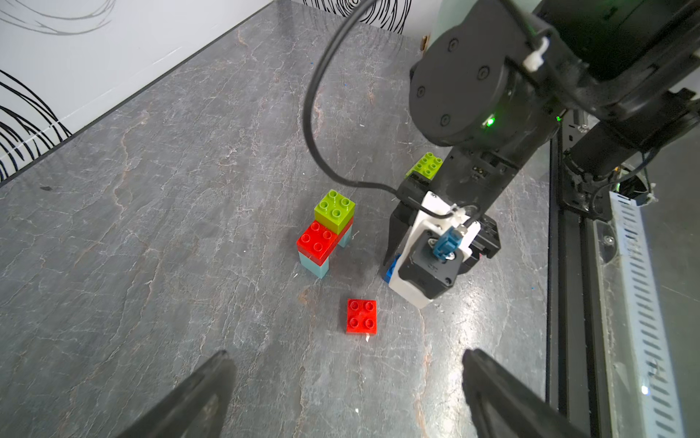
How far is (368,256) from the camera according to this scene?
1.032ft

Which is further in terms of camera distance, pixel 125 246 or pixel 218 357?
pixel 125 246

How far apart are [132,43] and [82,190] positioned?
28.0 cm

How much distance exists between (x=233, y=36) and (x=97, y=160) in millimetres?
377

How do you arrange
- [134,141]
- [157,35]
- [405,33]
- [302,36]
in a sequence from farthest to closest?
[405,33] > [302,36] > [157,35] > [134,141]

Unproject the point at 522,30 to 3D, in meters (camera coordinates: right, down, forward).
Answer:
(0.083, -0.084, 0.115)

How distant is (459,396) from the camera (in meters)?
0.247

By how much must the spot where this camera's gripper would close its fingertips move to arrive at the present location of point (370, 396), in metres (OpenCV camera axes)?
(0.023, 0.113, 0.147)

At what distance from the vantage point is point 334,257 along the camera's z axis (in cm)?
31.1

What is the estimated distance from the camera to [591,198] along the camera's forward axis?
36.5 cm

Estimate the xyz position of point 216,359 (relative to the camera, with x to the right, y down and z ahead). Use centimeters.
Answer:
(-4.7, 4.7, 8.8)

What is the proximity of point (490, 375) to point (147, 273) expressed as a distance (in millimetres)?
348

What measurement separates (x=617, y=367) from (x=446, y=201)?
26.9 cm

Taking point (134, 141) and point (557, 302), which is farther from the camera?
point (134, 141)

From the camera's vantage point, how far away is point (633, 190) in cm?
40.0

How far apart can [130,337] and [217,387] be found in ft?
0.836

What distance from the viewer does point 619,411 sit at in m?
0.246

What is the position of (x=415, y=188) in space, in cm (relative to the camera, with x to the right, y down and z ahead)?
(6.5, -2.9, 23.6)

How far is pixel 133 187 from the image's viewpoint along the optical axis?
34.1 centimetres

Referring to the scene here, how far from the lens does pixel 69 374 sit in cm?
23.5

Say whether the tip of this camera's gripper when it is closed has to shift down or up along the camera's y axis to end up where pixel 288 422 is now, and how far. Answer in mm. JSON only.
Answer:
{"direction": "down", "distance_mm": 126}

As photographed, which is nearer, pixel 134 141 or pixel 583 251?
pixel 583 251

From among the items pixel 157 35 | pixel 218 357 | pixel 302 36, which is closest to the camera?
pixel 218 357

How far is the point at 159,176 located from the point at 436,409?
1.455ft

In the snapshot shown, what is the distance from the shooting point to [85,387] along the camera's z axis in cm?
23.0

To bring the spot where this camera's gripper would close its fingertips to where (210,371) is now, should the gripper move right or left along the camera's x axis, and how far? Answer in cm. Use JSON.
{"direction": "left", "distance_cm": 4.5}

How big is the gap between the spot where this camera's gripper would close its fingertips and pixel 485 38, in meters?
0.159
